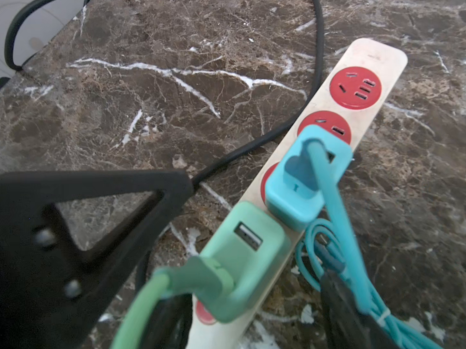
Q: Would you say the power strip at x=353, y=95 is less than 30 cm from the gripper's fingertips? Answer in JSON.
A: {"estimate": true}
